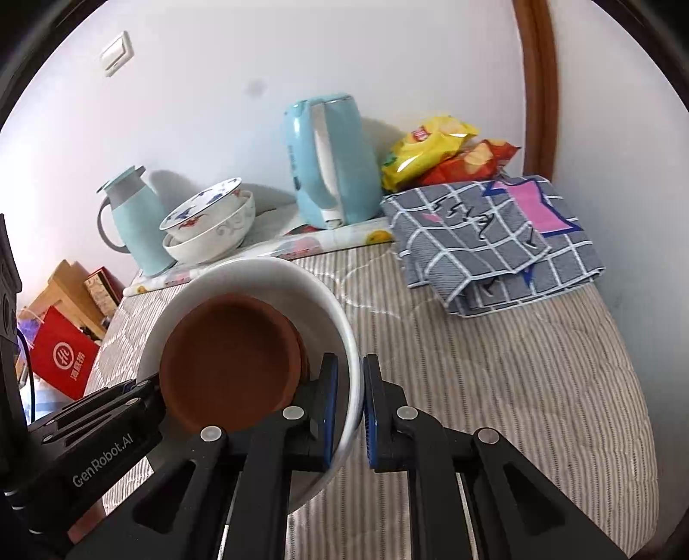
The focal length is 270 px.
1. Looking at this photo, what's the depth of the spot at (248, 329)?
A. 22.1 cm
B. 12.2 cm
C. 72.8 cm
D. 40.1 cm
B
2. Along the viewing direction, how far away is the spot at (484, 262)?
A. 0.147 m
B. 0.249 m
B
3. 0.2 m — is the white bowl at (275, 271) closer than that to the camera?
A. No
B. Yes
B
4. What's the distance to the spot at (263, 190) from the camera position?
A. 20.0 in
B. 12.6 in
A
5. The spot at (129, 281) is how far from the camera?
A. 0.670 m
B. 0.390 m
A
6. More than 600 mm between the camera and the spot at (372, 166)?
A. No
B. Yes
A
